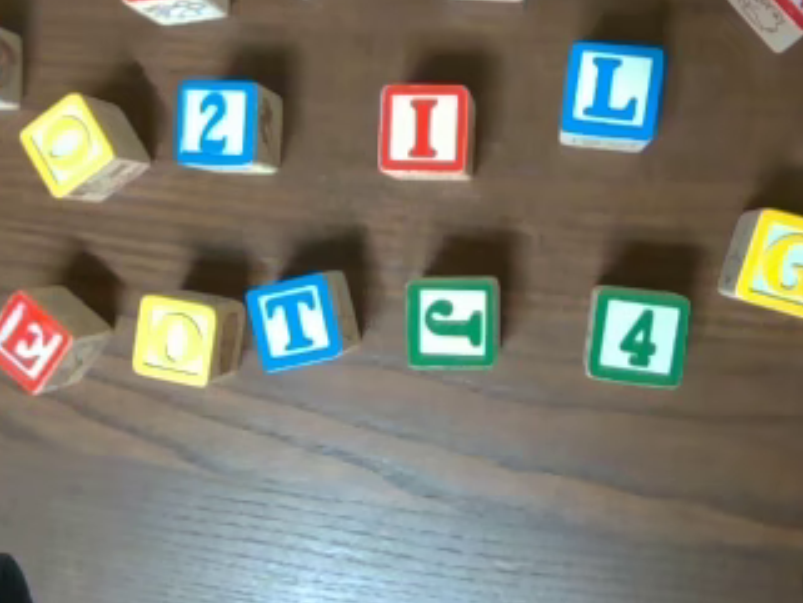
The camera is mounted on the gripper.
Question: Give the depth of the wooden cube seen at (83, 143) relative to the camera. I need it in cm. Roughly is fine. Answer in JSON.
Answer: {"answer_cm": 30}

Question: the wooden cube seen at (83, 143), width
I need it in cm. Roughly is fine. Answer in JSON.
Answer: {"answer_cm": 4}

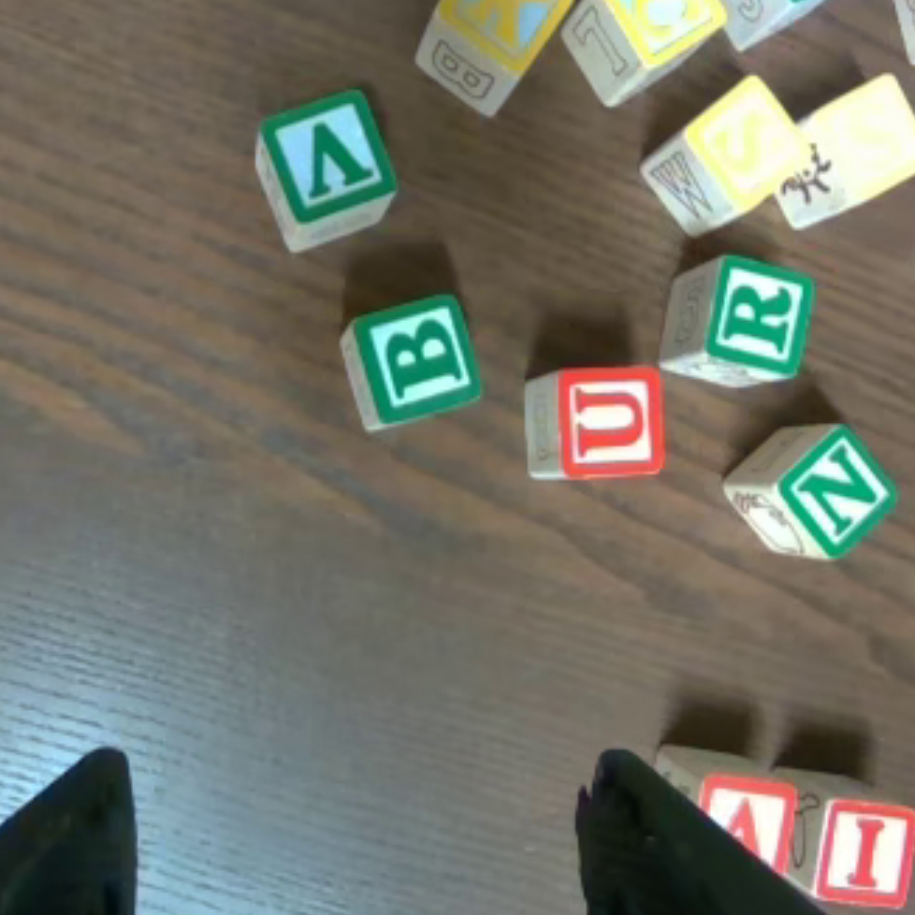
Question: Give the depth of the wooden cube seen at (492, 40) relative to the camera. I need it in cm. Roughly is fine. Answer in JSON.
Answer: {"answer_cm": 25}

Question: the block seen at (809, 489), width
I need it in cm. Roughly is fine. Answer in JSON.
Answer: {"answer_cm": 4}

